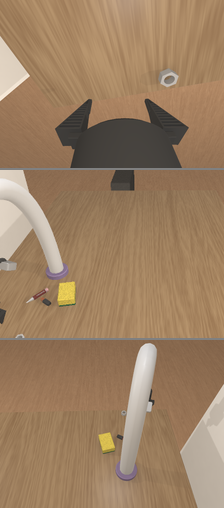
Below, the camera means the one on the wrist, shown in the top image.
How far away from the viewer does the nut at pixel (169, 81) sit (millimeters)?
203 mm
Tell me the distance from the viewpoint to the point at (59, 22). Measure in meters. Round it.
0.16 m
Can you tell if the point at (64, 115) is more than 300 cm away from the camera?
no
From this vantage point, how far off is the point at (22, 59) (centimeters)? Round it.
20 cm
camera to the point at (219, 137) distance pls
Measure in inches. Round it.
68 in
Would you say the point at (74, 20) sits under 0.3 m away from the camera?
yes
